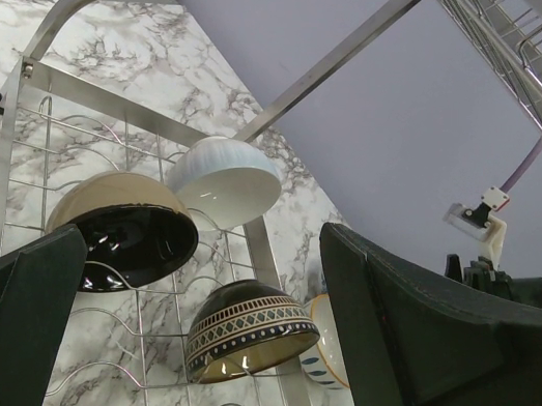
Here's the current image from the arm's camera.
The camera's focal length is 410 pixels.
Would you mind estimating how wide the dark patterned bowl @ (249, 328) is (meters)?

0.096

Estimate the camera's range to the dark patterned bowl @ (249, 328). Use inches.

11.5

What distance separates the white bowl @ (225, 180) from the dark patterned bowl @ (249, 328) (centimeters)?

13.7

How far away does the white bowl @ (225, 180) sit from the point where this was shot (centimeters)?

37.6

